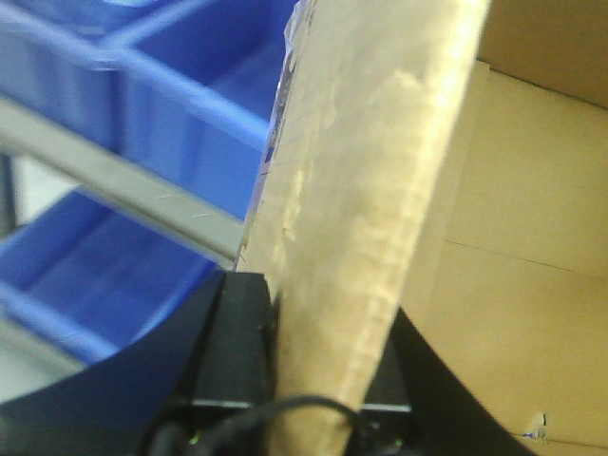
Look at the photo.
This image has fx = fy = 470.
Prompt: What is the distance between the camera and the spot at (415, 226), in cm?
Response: 6.3 centimeters

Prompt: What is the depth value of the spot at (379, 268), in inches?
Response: 2.5 inches

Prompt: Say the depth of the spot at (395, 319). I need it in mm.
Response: 90 millimeters

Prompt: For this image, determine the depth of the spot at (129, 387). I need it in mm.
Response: 64 millimeters

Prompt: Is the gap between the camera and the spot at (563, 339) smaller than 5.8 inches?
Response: no

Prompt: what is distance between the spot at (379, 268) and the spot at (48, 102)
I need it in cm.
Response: 63.2 centimeters

